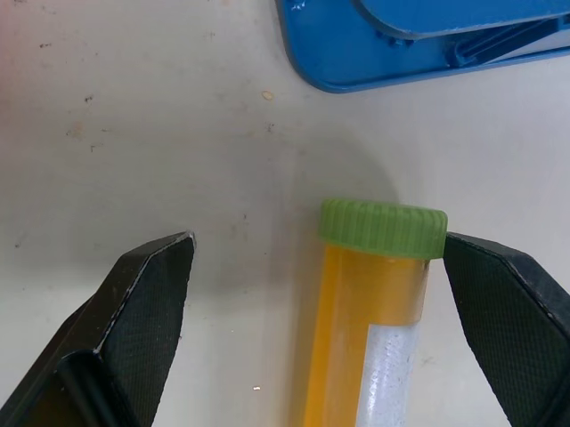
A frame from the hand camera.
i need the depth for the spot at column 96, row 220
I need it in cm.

9.4 cm

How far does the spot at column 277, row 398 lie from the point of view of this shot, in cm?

11.0 cm

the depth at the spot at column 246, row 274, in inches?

4.1 in

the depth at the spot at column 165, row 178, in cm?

9.7 cm

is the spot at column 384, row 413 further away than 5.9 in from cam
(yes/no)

No

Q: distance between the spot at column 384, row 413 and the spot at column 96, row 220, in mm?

94 mm

